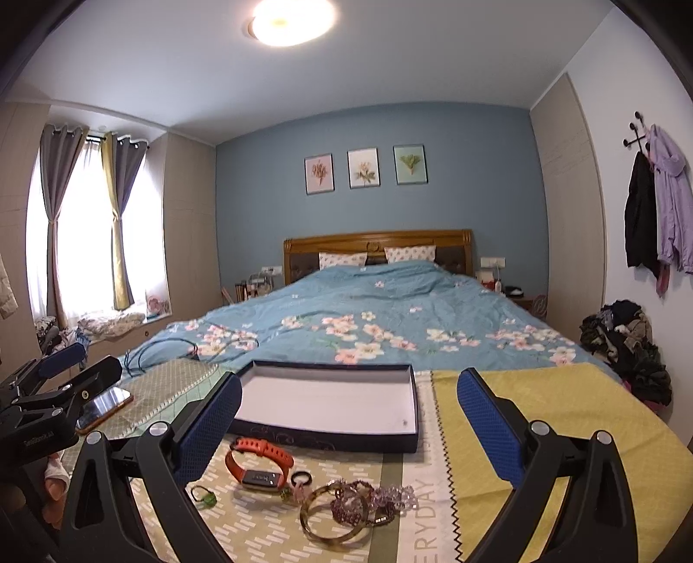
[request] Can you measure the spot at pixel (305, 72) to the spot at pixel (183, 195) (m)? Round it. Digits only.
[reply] 1.7
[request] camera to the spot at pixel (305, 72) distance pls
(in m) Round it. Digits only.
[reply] 1.6
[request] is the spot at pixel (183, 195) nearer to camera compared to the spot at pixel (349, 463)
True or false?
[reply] False.
